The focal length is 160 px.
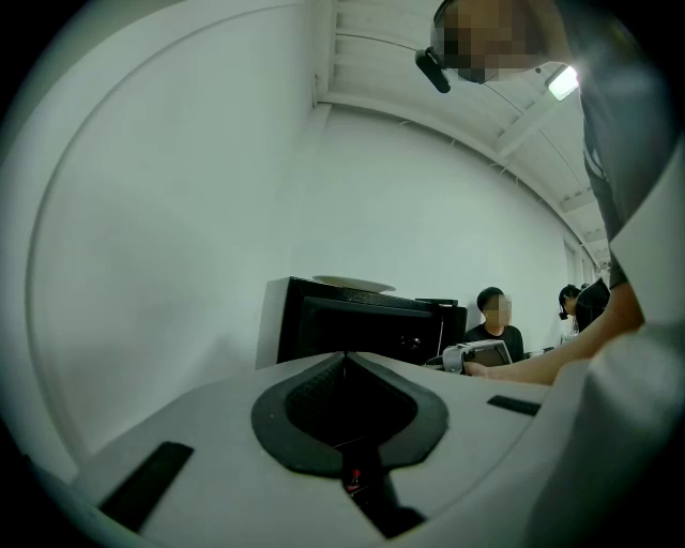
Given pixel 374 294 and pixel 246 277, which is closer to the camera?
pixel 374 294

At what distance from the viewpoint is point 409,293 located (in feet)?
3.43

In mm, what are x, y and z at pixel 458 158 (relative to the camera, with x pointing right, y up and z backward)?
(1160, 1167, -1214)

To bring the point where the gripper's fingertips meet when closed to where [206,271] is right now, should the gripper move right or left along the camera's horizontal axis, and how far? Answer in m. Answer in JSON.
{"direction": "left", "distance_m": 0.480}

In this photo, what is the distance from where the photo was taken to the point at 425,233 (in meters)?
1.10

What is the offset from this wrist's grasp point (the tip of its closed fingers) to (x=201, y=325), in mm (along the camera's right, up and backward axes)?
(-509, -129, -342)

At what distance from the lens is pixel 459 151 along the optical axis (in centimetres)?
123.0

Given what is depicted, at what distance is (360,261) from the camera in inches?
40.80

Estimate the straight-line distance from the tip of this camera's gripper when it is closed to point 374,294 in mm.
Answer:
157

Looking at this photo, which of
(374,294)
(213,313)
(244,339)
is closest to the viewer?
(374,294)

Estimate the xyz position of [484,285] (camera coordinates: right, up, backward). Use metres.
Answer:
(1.181, -0.088, -1.103)

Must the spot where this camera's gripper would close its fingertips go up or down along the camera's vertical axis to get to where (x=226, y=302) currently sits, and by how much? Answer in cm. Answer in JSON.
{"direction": "down", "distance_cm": 6.4}

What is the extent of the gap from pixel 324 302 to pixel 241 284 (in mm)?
664

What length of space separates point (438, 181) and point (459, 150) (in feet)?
2.17

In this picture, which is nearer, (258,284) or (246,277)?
(246,277)

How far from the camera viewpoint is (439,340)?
0.36 m

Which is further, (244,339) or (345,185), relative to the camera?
(345,185)

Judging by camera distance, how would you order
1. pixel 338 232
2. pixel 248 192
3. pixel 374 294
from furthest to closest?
pixel 338 232
pixel 248 192
pixel 374 294

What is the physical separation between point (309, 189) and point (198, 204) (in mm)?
807

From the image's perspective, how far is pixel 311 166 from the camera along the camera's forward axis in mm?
1059

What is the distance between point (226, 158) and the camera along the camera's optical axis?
1.392 ft

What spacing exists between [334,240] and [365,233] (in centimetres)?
21.3

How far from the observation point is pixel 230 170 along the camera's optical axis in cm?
46.8

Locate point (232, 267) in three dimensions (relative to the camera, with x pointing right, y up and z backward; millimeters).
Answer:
(-474, 33, -617)

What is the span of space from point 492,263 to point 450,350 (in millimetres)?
1501

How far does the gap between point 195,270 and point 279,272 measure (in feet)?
1.76

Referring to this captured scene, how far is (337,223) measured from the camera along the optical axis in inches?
41.21
